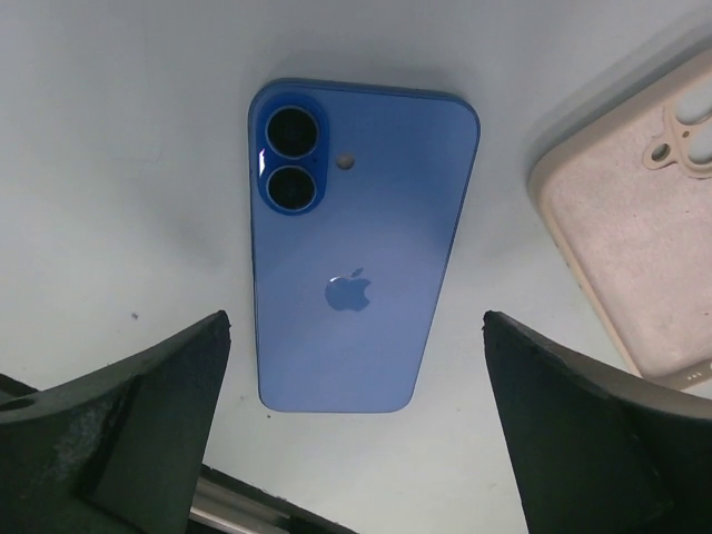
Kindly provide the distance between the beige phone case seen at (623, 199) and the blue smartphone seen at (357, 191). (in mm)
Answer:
96 mm
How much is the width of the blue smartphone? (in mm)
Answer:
70 mm
